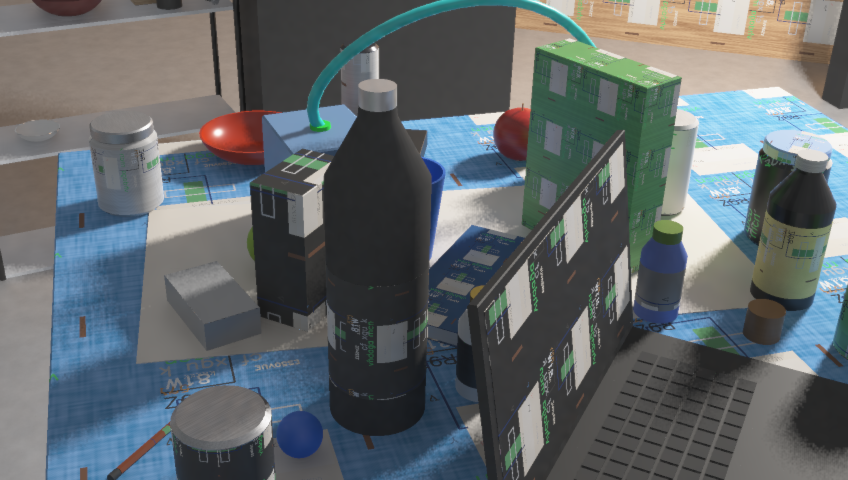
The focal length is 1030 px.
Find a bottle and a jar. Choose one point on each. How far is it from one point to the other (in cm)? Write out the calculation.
Bottle: at (377, 269), depth ≈ 82.4 cm
Jar: at (126, 163), depth ≈ 121.5 cm
Offset across the image ≈ 33.5 cm
Depth offset = 121.5 - 82.4 = 39.1 cm
Total distance = √(offset across the image² + depth offset²) = √(33.5² + 39.1²) = 51.5 cm
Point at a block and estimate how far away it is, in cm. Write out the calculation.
Location: (212, 305)
Opposite edges: (187, 324), (238, 284)
Size in pixels = √((238 - 187)² + (324 - 284)²) = 65 px
True size ≈ 6.6 cm
Depth = focal length · true size / size in pixels = 1030 · 6.6 / 65 = 104.6 cm
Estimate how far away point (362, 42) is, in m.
1.153
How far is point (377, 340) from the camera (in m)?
0.857
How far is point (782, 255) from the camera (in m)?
1.075
